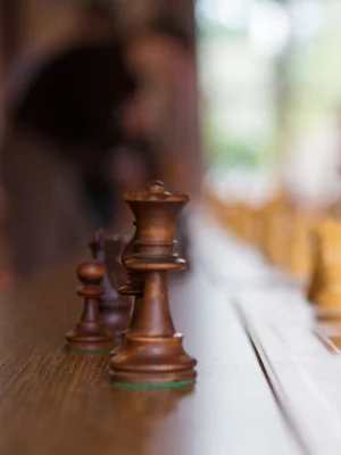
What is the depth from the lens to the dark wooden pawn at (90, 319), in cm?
84.3
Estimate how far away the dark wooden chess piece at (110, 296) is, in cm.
88.7
